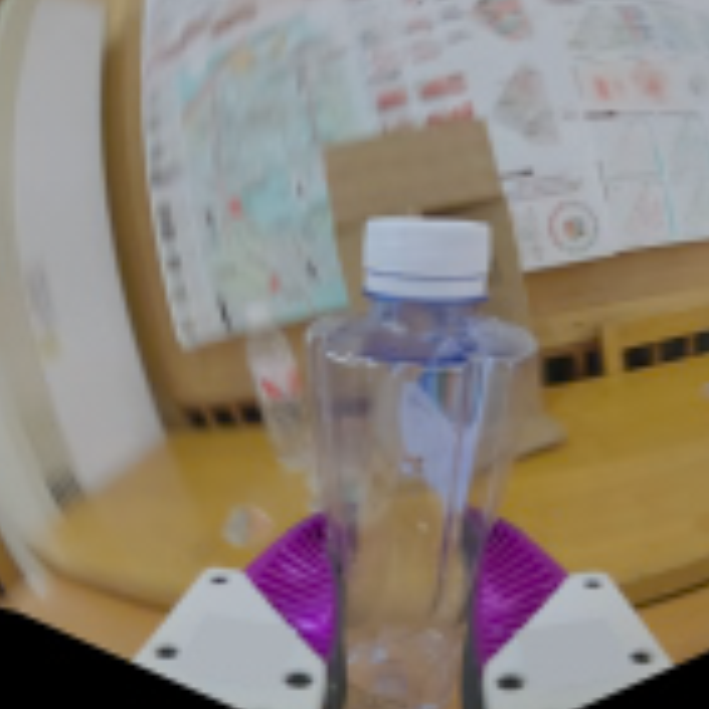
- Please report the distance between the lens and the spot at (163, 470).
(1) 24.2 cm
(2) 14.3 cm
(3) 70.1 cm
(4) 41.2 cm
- 3
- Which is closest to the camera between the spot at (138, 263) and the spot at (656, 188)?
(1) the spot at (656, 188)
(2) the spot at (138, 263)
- 1
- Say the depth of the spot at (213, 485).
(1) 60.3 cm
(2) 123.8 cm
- 1
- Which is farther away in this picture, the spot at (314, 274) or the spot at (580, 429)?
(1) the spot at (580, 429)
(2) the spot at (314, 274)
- 2
